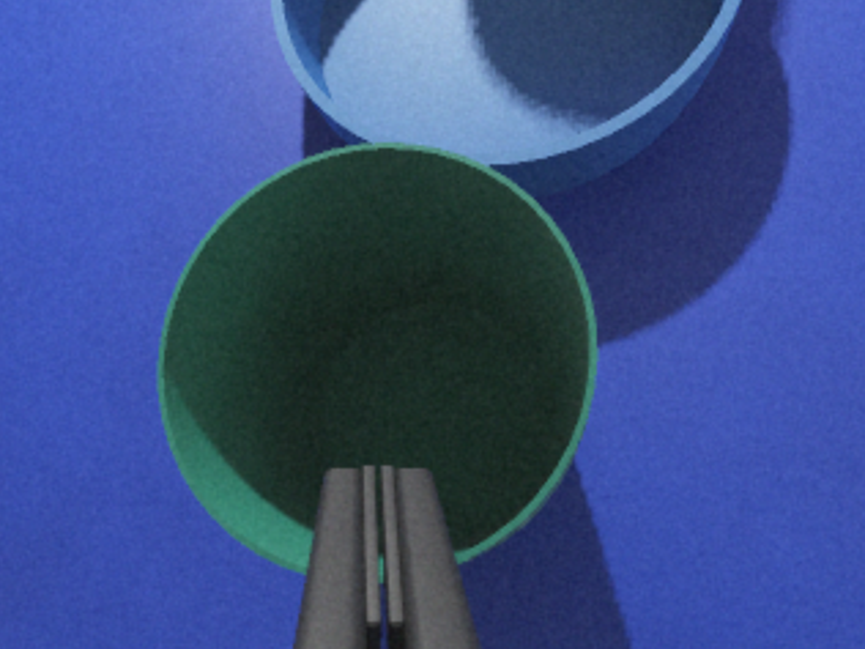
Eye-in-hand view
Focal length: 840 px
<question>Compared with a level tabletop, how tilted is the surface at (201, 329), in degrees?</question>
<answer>88</answer>
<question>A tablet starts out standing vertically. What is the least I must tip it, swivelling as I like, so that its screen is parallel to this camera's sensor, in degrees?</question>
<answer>72</answer>
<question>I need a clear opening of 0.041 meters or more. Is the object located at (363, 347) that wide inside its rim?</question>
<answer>Yes</answer>
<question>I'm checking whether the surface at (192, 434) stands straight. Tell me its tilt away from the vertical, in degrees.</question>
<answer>2</answer>
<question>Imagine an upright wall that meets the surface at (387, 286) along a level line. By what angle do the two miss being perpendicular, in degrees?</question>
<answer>82</answer>
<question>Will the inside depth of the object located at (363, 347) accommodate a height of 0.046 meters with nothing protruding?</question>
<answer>Yes</answer>
